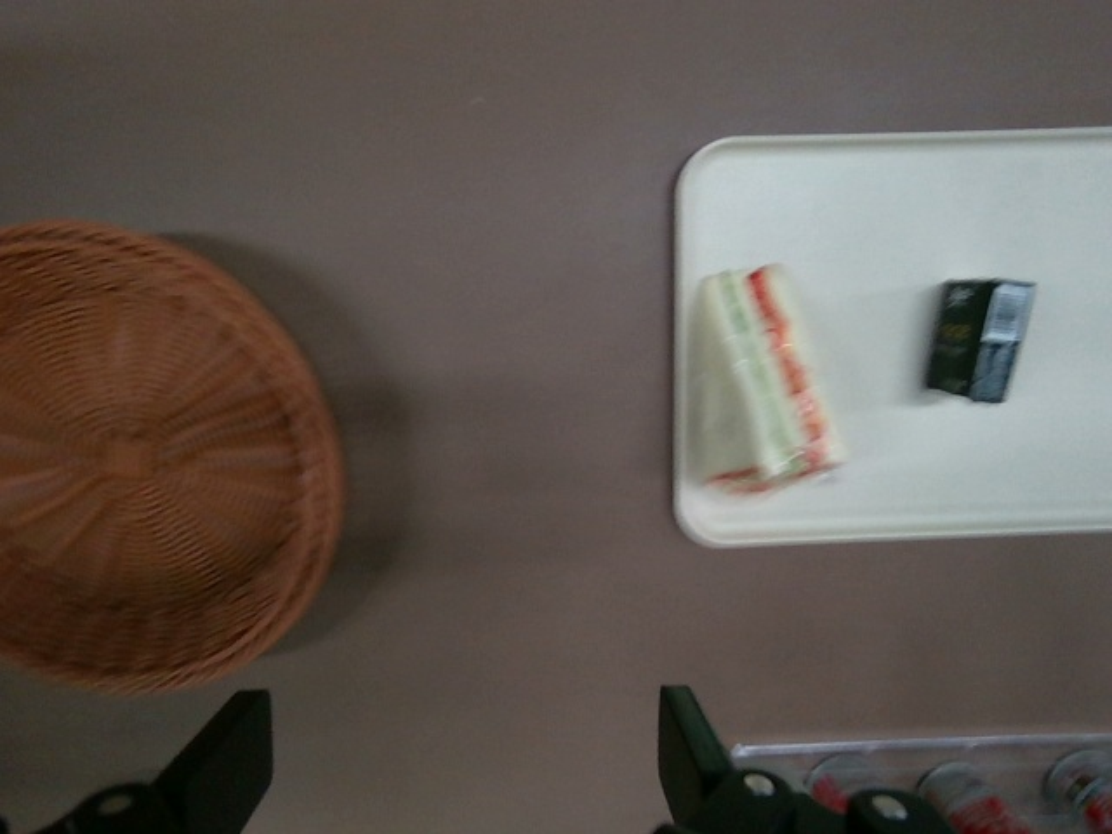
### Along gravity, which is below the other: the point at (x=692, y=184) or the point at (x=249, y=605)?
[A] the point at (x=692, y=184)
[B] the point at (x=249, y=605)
A

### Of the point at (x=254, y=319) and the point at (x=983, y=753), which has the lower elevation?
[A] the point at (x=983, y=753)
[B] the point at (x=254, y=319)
A

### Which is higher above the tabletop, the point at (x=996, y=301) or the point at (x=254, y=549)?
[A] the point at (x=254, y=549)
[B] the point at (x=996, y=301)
B

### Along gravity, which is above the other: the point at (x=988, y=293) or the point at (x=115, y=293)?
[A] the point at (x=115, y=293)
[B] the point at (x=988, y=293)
B

